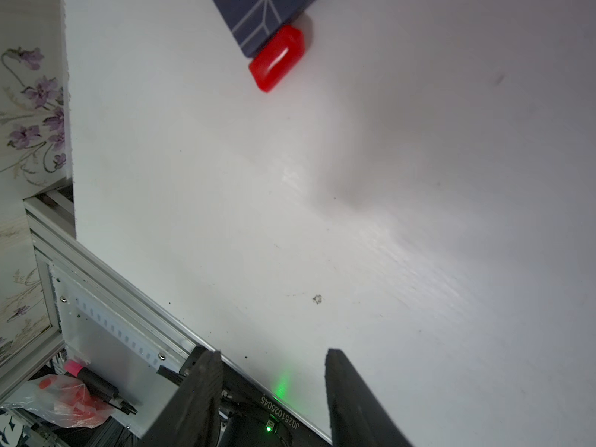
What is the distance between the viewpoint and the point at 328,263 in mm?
146

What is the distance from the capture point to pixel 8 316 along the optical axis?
0.288 metres

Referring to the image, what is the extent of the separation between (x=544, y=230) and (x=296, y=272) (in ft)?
0.368

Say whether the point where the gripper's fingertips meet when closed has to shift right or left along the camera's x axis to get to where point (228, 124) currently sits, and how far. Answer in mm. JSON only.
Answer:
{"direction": "left", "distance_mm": 26}

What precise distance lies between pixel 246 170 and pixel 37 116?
0.211 metres

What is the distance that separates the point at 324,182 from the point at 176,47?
9.1cm

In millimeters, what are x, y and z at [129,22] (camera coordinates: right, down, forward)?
(-81, -90, 111)

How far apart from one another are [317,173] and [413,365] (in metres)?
0.130

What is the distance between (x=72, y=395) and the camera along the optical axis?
0.382m

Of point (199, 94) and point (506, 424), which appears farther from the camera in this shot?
point (506, 424)

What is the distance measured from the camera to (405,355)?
0.536 ft

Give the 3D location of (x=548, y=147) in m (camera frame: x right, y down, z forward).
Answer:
(0.084, -0.024, 0.094)

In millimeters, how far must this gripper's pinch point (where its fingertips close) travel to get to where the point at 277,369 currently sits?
142

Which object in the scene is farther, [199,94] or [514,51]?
[199,94]

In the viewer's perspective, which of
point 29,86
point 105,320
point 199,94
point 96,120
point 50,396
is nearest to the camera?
point 199,94

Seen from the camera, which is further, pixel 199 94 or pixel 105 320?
pixel 105 320

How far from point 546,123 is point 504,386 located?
0.134m

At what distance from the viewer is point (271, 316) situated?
0.186m

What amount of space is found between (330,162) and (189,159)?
8.1 centimetres

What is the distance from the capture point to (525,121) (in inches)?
3.60

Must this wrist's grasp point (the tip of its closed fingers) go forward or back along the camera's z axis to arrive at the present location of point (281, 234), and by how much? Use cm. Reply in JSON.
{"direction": "forward", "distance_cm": 5.1}

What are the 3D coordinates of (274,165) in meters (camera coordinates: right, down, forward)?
(-0.012, -0.027, 0.126)

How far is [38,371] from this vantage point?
0.369 m

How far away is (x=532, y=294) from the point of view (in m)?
0.120

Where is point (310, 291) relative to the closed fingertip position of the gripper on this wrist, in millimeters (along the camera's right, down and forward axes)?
(16, -9, 66)

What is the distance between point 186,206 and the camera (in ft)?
0.518

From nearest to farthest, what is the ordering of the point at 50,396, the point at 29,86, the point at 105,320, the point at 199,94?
the point at 199,94 < the point at 29,86 < the point at 105,320 < the point at 50,396
